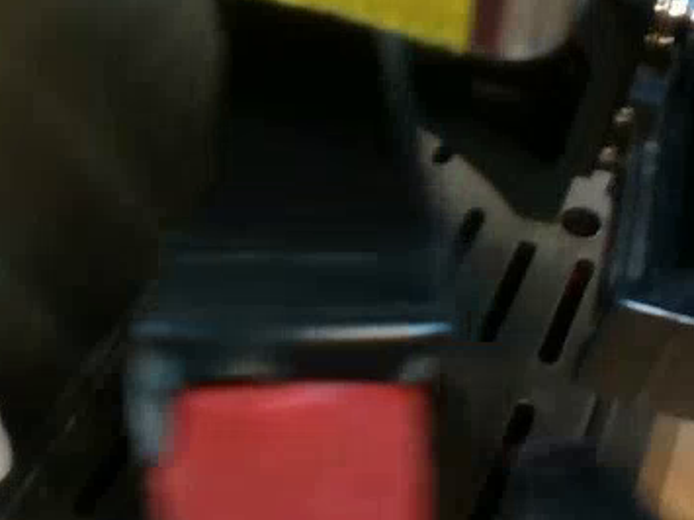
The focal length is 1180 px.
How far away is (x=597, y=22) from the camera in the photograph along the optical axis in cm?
16.4

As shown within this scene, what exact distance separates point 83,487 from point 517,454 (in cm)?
9.5

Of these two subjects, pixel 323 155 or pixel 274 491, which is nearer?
pixel 274 491

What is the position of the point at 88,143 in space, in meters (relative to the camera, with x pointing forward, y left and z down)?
(0.246, 0.054, -0.024)

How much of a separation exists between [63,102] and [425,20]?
0.161 meters

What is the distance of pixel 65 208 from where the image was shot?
0.244m

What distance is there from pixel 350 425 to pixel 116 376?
19.0 cm

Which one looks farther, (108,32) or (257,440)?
(108,32)

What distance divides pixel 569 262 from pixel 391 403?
215 millimetres

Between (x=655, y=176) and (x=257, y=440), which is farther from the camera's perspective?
(x=655, y=176)

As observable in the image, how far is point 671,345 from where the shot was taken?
13.4 cm

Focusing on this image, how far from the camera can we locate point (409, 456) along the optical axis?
90mm

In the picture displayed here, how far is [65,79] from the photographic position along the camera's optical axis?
0.230m

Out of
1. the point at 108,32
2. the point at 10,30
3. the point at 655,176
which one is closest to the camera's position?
the point at 655,176

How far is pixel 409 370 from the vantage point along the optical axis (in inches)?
3.70

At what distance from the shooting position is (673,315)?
0.434ft

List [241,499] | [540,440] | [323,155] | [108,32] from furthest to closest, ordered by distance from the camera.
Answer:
1. [540,440]
2. [108,32]
3. [323,155]
4. [241,499]

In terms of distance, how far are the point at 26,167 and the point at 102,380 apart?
6.5 centimetres

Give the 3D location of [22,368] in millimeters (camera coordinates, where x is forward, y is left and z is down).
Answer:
(245, 67, 23)

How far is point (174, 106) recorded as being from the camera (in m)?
0.280

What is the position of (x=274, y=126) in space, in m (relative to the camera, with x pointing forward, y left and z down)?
(0.114, 0.007, -0.013)

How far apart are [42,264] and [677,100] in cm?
13.6

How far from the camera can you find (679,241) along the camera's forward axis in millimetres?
144
